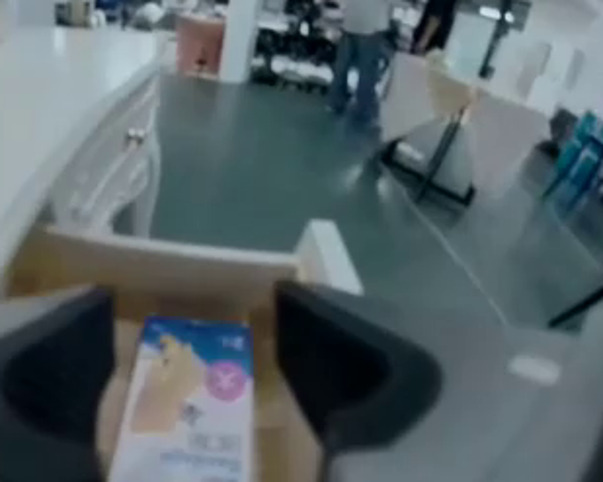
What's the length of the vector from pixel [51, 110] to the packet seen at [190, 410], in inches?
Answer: Approximately 10.7 inches
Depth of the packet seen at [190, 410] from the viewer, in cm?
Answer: Approximately 20.2 centimetres
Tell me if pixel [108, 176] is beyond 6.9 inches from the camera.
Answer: Yes
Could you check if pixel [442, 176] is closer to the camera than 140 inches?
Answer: Yes
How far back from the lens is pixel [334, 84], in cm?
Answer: Approximately 235.2 centimetres
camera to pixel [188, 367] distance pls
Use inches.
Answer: Approximately 8.6 inches
